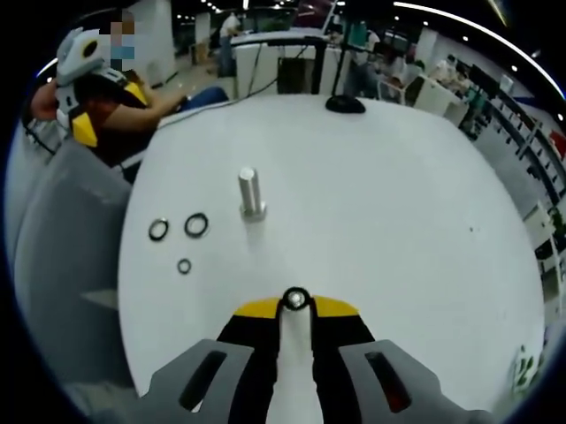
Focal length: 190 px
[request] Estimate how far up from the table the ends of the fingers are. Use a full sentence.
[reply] The tool tip's height over the table is 2.1 inches.
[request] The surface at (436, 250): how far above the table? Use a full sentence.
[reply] The surface at (436, 250) is 0.0 inches above the table.
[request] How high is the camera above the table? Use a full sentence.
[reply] The camera is 7.6 inches above the table.
